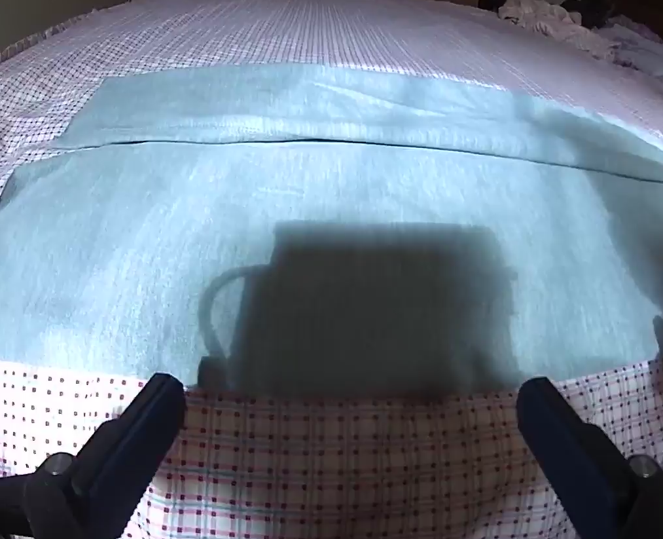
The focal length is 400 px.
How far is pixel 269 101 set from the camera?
273 millimetres

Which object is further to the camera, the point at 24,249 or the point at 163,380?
the point at 24,249

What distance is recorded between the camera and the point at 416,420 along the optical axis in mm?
134

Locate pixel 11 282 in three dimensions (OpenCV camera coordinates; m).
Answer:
(-0.158, 0.007, 0.152)

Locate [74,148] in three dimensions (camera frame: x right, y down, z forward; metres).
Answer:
(-0.176, -0.081, 0.225)

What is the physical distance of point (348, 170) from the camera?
22.2cm

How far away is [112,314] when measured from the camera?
15.0 cm

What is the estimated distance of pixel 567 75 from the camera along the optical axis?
24.34 inches

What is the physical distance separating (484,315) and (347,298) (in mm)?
61

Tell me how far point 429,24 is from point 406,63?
405 mm

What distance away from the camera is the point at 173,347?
14.5 cm

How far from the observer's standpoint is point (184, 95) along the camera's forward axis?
0.28 m

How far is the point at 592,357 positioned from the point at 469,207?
104mm

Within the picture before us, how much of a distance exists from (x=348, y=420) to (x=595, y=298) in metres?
0.14

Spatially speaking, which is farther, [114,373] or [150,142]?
[150,142]

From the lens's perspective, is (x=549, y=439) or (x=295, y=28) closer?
(x=549, y=439)

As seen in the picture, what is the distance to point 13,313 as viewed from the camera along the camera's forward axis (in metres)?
0.14

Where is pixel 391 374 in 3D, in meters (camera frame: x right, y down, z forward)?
(0.022, 0.039, 0.146)

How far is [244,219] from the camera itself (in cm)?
19.0

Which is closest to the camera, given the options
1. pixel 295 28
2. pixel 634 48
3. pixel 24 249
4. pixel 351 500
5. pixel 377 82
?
pixel 351 500

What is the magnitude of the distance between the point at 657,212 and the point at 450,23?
0.81 m

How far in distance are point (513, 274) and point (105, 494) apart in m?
0.19

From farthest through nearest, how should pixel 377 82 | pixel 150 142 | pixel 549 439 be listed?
pixel 377 82
pixel 150 142
pixel 549 439
